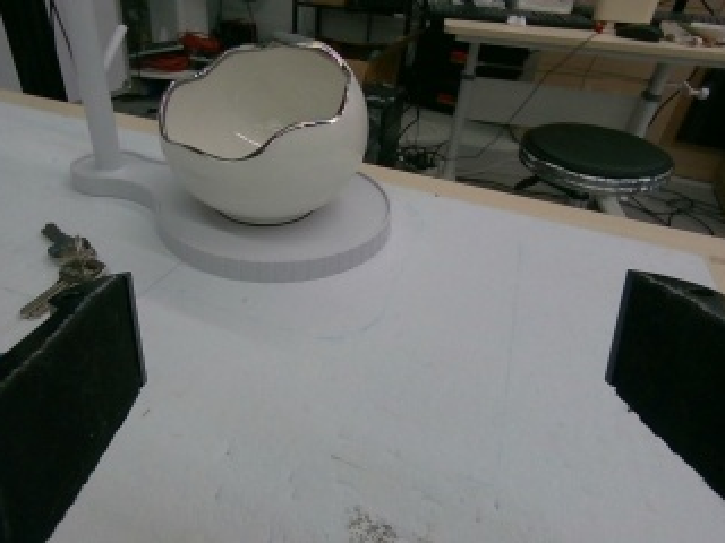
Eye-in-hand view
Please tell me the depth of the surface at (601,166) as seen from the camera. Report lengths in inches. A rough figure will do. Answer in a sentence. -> The z-distance from the camera to the surface at (601,166) is 41 in.
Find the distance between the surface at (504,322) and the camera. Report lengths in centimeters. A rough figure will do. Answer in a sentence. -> The camera sees the surface at (504,322) at a depth of 29 cm.
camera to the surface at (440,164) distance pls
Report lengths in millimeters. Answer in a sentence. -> In camera coordinates, the surface at (440,164) has a depth of 2073 mm.
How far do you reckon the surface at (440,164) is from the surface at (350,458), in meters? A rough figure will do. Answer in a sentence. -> The distance of the surface at (440,164) from the surface at (350,458) is about 1.97 m.
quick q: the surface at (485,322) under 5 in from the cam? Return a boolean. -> False
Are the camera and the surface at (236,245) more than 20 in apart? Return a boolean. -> False
